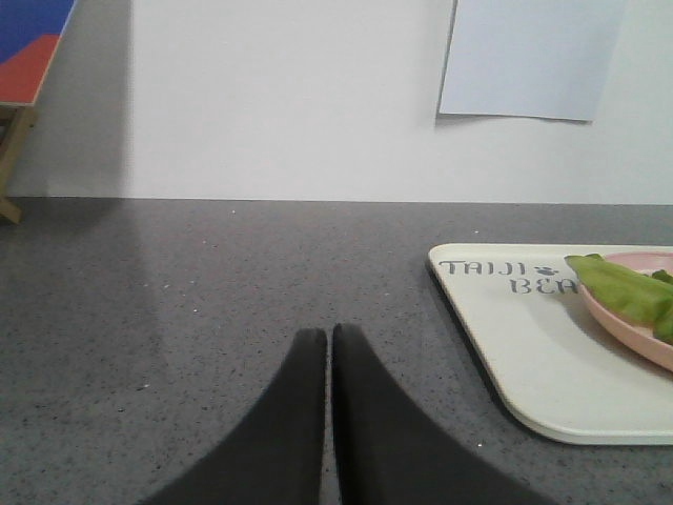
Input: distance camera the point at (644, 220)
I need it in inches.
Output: 25.7 inches
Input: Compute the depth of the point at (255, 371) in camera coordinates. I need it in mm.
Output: 323 millimetres
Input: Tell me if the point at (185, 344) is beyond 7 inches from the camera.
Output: yep
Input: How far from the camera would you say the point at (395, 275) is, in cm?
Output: 47.3 centimetres
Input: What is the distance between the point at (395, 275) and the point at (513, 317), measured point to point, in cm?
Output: 11.2 centimetres
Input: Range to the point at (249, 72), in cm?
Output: 62.8 centimetres
